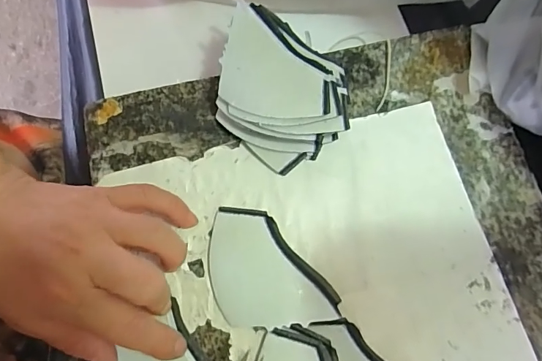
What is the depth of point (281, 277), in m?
0.27
